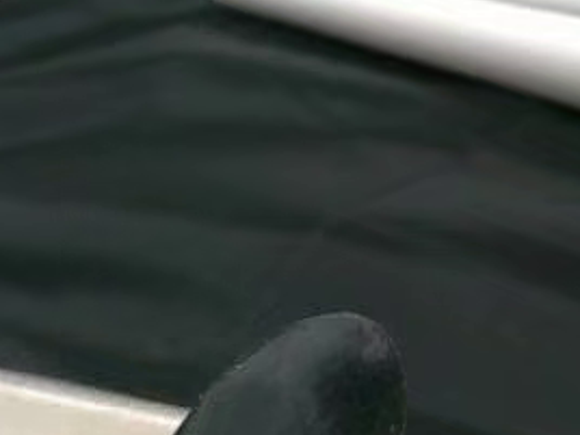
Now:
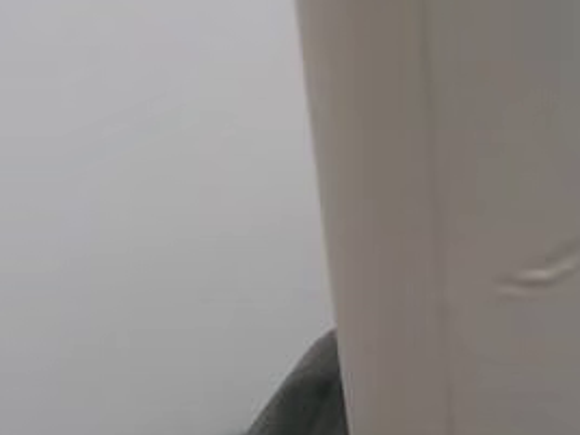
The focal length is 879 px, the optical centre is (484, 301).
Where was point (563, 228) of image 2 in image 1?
out of view
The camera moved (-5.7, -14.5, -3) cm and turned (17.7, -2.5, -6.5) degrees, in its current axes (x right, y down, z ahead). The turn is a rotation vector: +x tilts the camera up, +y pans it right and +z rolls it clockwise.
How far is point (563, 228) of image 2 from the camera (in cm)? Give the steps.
Match in image 1: out of view, so can't triangulate
Estimated depth: about 5.5 cm
